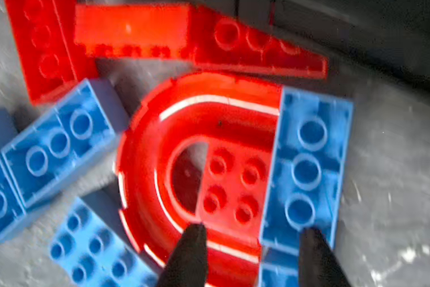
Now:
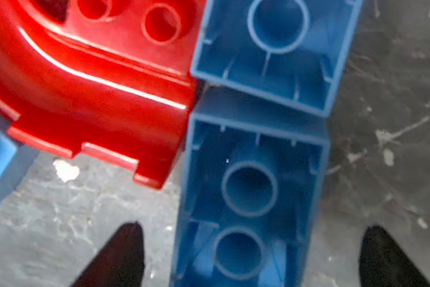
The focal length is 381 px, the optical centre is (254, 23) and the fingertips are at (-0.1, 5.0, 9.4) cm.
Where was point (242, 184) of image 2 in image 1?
out of view
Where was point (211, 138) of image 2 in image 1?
[271, 279]
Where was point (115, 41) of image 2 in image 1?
[220, 224]
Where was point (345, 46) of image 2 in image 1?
[334, 220]
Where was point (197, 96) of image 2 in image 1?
[262, 254]
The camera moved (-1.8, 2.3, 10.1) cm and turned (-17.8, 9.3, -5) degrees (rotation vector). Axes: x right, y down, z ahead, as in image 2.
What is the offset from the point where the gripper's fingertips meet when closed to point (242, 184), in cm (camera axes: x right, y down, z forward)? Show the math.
Same point in image 1: out of view, so can't triangulate
Depth ≈ 9.0 cm
Right of the camera ≈ -0.3 cm
Down from the camera ≈ 3.6 cm
From the fingertips = (right, down, depth) - fingertips = (-0.3, 3.6, 9.0) - (-0.1, 5.0, 9.4) = (-0.2, -1.4, -0.4) cm
Between the fingers? maybe
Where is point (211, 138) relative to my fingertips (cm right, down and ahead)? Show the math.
Same point in image 1: (271, 279)
Lens distortion: small, but non-square pixels can throw off triangulation
Depth ≈ 9.1 cm
Right of the camera ≈ -1.0 cm
Down from the camera ≈ 2.6 cm
From the fingertips = (right, down, depth) - fingertips = (-1.0, 2.6, 9.1) - (-0.1, 5.0, 9.4) = (-0.9, -2.4, -0.3) cm
Between the fingers? no
